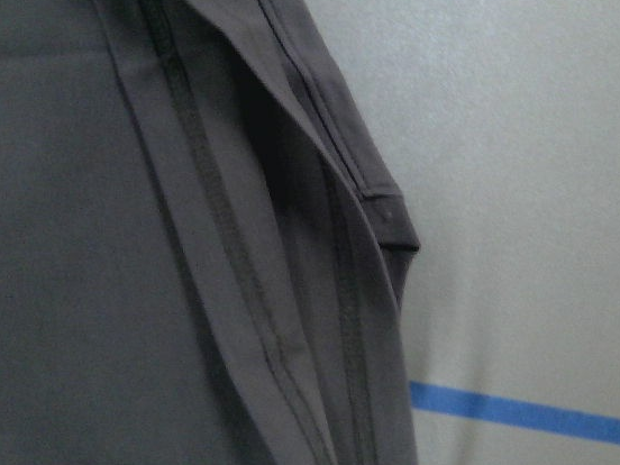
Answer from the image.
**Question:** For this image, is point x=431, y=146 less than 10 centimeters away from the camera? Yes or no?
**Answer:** no

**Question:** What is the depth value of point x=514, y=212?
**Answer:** 20.3 centimeters

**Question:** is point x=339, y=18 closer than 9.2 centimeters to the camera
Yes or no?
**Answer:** no

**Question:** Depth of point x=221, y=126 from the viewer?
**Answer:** 18.4 centimeters

